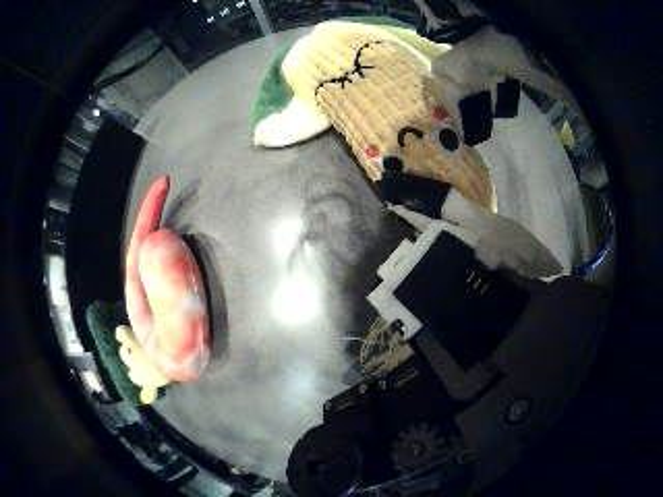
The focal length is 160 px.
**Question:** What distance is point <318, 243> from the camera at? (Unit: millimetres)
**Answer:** Estimated at 92 millimetres.

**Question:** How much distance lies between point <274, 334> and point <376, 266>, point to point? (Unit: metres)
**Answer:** It's about 0.077 metres.

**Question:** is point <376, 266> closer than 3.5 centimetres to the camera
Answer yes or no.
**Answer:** No.

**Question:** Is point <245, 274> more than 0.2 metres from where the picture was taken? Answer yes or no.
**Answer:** No.

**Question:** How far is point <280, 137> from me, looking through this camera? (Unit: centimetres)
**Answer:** It's about 8.8 centimetres away.

